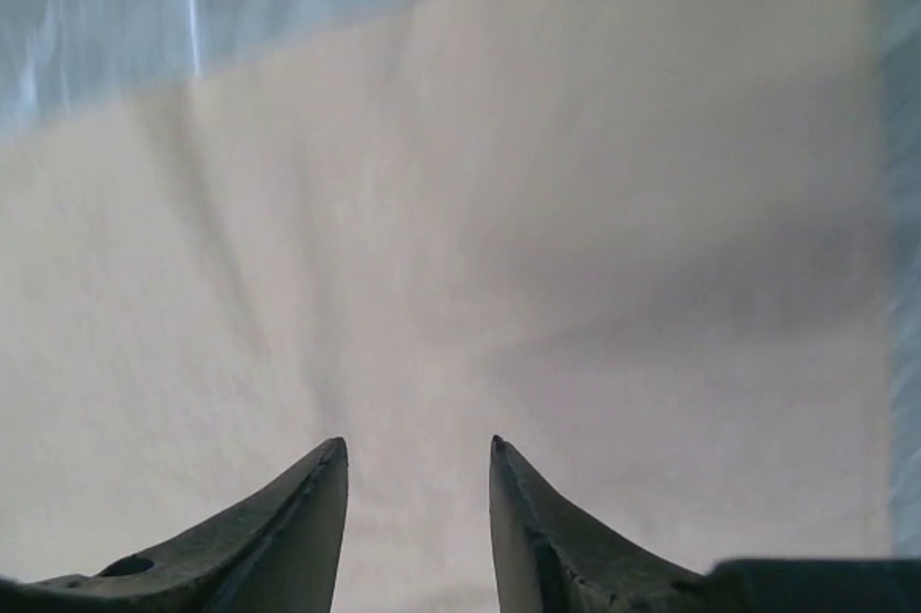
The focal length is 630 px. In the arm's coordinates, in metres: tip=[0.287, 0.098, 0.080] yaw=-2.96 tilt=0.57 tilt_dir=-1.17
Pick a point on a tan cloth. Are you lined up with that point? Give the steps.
Tan cloth: pixel (572, 229)
Spot straight below the gripper: (453, 367)
Offset right in the picture ~ 0.038 m
Offset up in the picture ~ 0.046 m
Picture right, in the arm's axes = (cos(yaw), sin(yaw)) = (cos(-2.96), sin(-2.96)) = (-0.984, -0.181)
Picture up, in the arm's axes = (-sin(yaw), cos(yaw)) = (0.181, -0.984)
Move = offset right * picture right + offset up * picture up = 0.038 * (-0.984, -0.181) + 0.046 * (0.181, -0.984) = (-0.029, -0.052) m
New position = tip + move = (0.287, 0.098) + (-0.029, -0.052) = (0.258, 0.046) m
Distance to move = sqrt((-0.029)**2 + (-0.052)**2) = 0.060 m
Lined up (within 0.02 m)? 0.060 >= 0.02, so no
